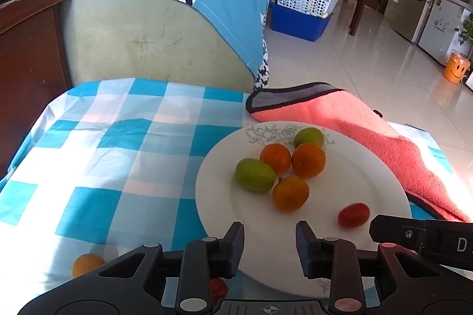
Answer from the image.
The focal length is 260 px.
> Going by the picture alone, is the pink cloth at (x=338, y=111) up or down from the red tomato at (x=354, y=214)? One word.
up
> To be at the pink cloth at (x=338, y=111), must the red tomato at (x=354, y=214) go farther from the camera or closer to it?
farther
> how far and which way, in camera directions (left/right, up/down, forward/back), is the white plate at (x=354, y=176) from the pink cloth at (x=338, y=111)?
right: 0.0 inches, then down: 3.3 inches, then back: 2.4 inches
